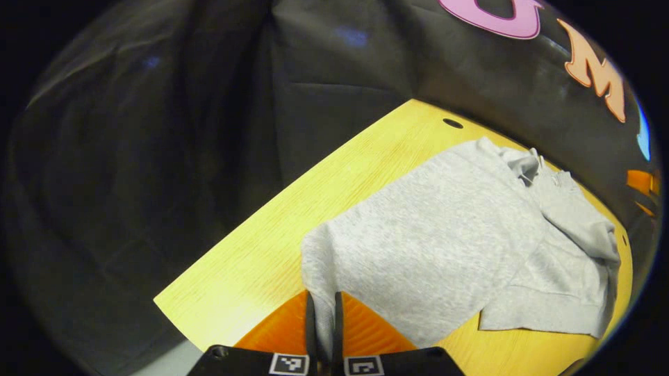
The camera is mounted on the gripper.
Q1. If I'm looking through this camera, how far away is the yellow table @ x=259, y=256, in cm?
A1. Depth: 16.1 centimeters.

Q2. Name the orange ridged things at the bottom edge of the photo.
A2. The gripper's fingers

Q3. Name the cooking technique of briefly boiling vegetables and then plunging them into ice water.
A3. Blanching

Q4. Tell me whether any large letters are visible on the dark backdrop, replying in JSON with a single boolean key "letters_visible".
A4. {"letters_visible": true}

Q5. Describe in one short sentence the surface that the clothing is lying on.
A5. It is lying on a light yellow wooden tabletop.

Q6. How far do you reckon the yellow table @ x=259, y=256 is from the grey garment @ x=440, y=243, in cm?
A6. Roughly 15.4 centimeters.

